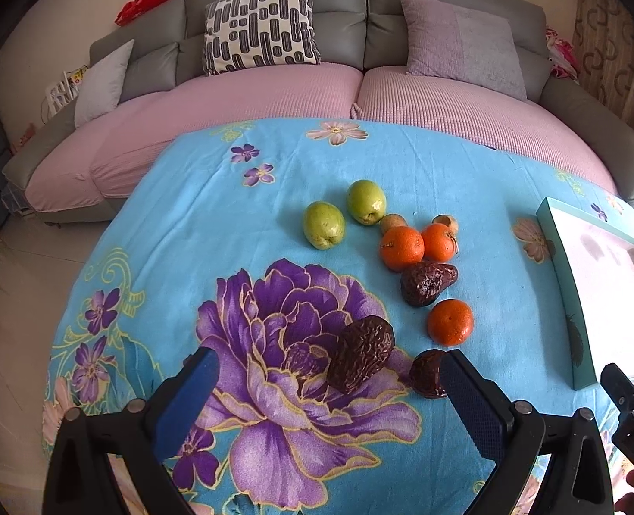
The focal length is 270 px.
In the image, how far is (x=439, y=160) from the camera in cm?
31.7

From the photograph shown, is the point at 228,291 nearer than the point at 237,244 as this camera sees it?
Yes

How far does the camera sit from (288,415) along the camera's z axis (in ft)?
0.507

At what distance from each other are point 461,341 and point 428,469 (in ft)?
0.319

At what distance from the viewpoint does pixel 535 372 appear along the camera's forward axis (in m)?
0.149

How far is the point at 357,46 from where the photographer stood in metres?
0.716

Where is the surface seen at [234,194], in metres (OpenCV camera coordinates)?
(-0.096, -0.074, 0.292)

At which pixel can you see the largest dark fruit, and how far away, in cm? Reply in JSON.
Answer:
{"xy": [361, 358], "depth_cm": 15.5}

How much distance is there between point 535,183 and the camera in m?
0.295

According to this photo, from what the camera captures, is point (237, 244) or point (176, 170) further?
point (176, 170)

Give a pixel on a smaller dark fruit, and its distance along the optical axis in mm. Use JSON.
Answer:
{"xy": [426, 373], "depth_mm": 147}

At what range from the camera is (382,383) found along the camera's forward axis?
0.549ft

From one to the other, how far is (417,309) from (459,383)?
117 millimetres

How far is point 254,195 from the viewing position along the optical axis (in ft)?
0.942

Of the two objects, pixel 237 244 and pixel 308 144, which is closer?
pixel 237 244

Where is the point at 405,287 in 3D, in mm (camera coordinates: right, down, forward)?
(68, 23, 194)

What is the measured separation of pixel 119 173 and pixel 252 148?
0.503 metres

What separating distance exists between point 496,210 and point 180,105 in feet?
2.392

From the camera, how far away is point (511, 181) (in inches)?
11.65
